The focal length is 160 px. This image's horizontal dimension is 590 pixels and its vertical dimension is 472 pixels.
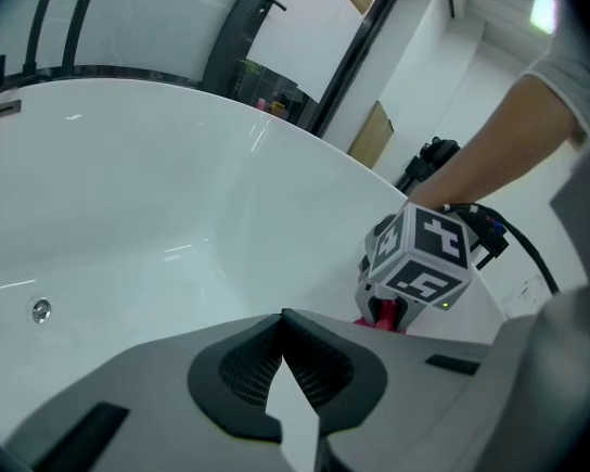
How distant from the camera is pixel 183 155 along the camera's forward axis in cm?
31.6

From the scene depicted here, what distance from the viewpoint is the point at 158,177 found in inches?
11.81

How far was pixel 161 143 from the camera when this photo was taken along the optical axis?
0.264 meters

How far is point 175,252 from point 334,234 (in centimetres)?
43.9

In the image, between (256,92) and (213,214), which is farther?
(256,92)

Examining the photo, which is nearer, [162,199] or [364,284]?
[364,284]

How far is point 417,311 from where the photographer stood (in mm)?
202

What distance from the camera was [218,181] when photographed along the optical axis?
416 mm

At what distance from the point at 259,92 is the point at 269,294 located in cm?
103.2

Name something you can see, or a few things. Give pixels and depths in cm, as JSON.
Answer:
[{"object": "red cloth", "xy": [386, 314], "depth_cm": 24.0}]

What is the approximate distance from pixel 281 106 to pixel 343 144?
1.635 ft

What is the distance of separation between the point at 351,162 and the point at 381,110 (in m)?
1.078

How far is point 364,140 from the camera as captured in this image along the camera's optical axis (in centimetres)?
105.9

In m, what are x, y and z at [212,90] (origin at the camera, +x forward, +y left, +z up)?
(0.561, 0.378, 0.698)

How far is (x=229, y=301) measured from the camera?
0.410 m

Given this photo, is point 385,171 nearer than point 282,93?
No

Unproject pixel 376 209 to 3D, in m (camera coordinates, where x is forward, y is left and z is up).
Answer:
(0.290, -0.153, 0.048)

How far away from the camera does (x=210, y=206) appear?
444mm
